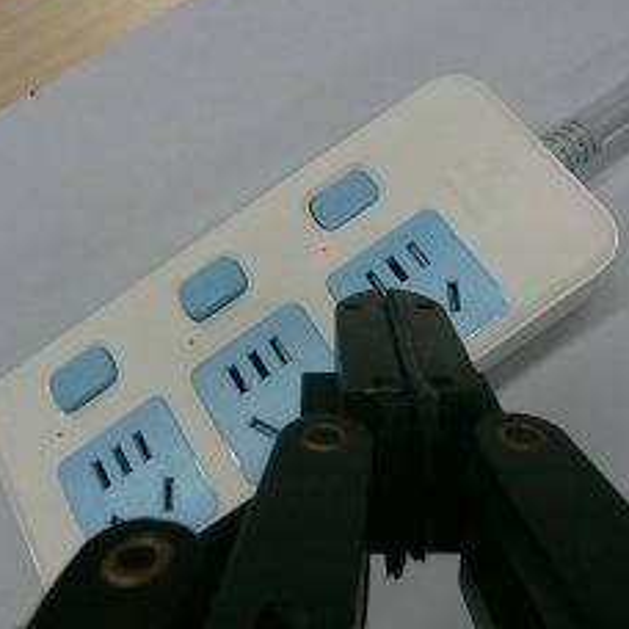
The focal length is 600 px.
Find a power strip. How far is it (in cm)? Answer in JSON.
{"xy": [440, 208], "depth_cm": 15.5}
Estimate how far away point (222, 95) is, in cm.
21.9
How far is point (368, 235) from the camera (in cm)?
15.7
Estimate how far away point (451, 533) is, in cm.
8.0
